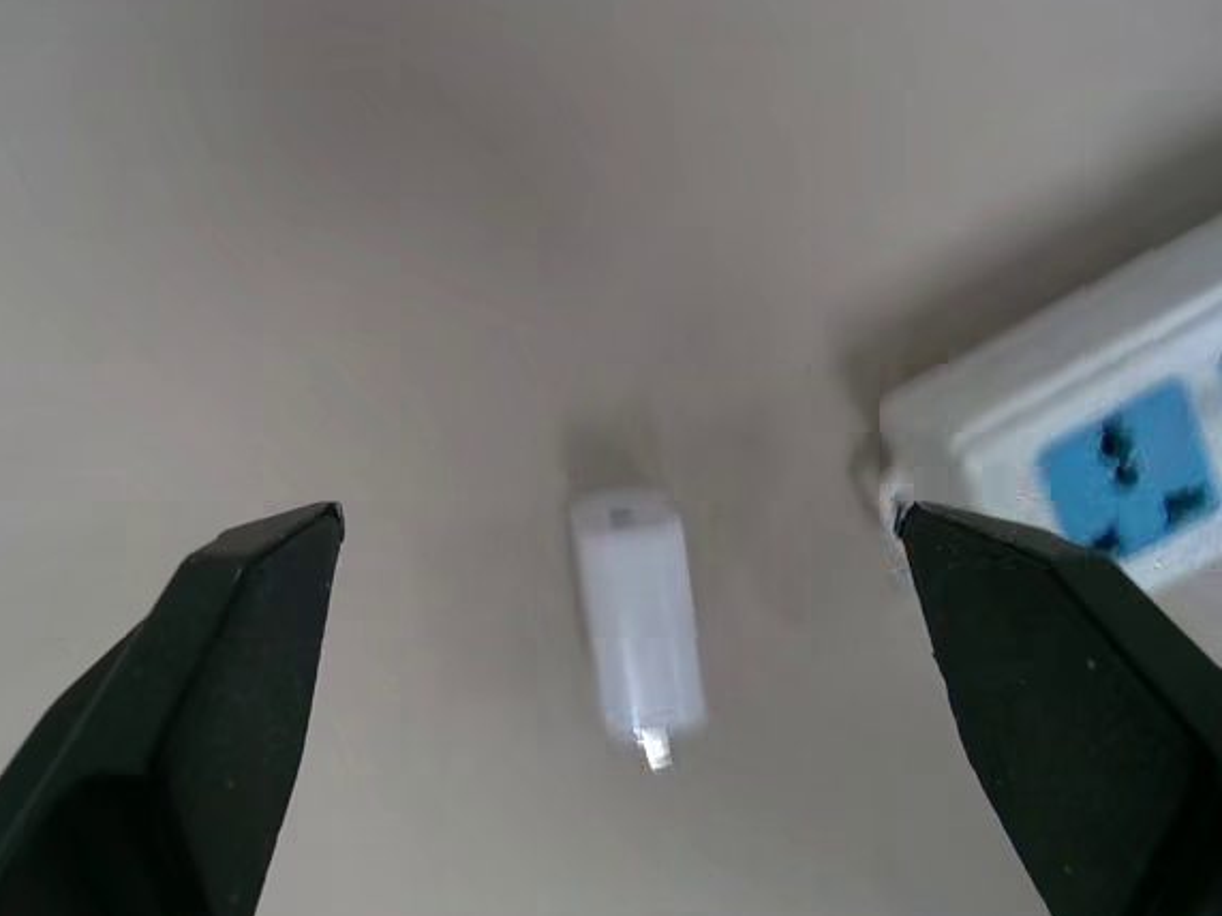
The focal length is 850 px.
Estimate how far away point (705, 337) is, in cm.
20.3
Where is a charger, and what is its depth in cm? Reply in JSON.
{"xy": [634, 617], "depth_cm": 18.2}
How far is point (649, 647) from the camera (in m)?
0.182
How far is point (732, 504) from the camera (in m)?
0.210
